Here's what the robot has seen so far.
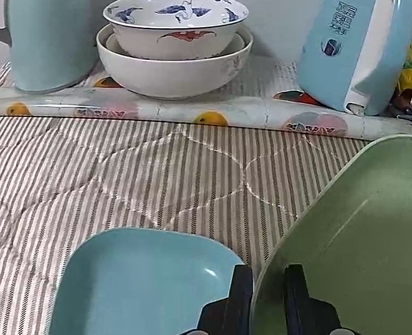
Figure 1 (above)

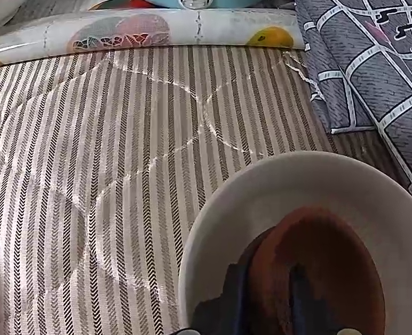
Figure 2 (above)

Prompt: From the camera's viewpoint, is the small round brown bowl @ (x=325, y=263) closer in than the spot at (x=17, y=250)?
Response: Yep

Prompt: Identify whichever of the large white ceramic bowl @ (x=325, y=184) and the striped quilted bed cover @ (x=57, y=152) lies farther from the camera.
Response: striped quilted bed cover

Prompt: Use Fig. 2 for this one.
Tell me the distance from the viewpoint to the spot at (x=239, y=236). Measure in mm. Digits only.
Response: 132

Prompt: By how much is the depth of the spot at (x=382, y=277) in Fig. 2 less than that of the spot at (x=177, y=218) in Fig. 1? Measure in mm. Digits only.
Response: 158

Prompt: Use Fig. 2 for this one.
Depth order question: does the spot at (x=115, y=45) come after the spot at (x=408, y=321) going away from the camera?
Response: Yep

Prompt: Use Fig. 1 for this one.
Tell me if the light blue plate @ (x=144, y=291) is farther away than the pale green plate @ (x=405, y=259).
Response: Yep

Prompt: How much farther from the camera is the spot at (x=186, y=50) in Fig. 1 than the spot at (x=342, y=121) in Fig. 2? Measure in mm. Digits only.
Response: 127

